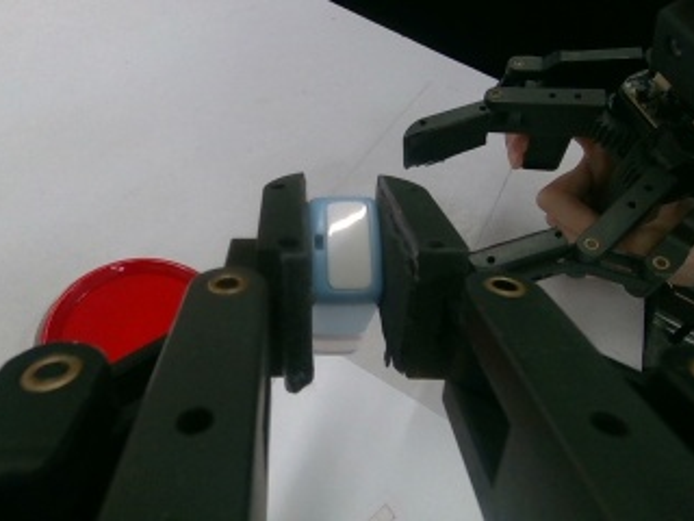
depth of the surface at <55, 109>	10.6 inches
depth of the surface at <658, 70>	7.9 inches
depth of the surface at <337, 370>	8.6 inches
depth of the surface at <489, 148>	14.7 inches
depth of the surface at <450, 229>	3.7 inches
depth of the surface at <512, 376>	2.5 inches
